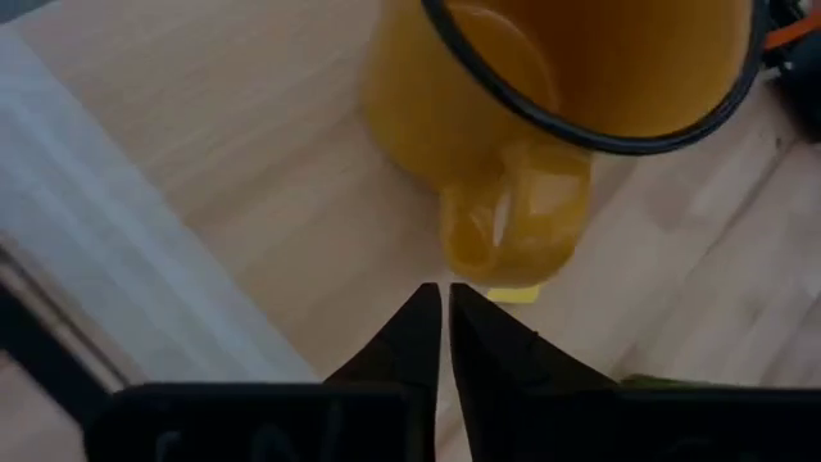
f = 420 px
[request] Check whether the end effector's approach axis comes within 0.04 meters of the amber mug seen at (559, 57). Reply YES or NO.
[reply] NO
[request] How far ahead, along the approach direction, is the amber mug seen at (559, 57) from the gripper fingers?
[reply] 10.8 centimeters
